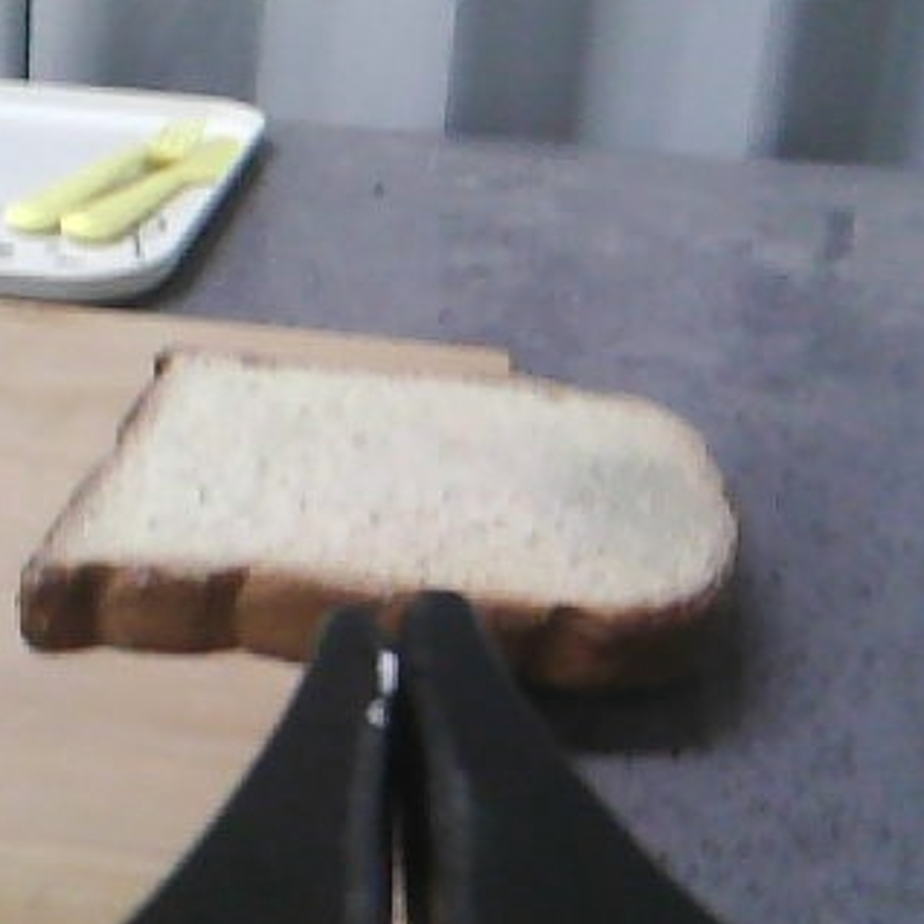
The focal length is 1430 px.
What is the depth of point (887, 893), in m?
0.248
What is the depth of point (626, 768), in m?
0.276
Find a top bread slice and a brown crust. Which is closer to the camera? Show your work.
Top bread slice: pixel (265, 495), depth: about 30.1 cm
Brown crust: pixel (138, 605), depth: about 27.1 cm
Compare the depths: 27.1 < 30.1
Answer: brown crust
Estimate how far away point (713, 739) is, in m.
0.285
